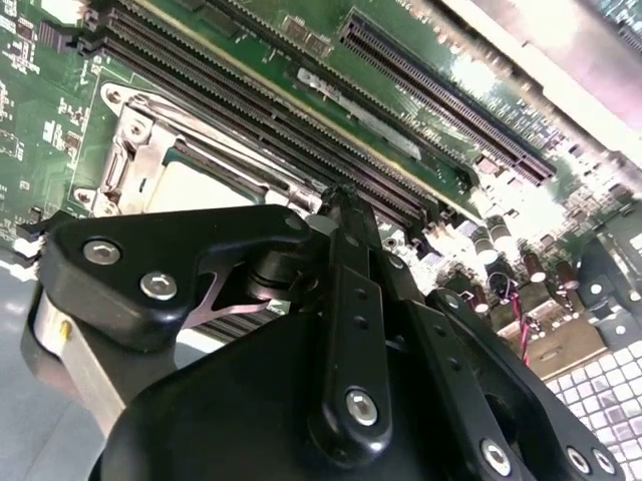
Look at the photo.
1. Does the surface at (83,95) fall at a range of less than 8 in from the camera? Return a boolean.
True
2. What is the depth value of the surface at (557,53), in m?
Around 0.062 m.
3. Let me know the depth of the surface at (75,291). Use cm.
Around 7.0 cm.
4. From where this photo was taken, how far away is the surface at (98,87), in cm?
Around 14.6 cm.
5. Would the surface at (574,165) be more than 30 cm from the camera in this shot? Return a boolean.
False
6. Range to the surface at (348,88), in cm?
Around 13.3 cm.
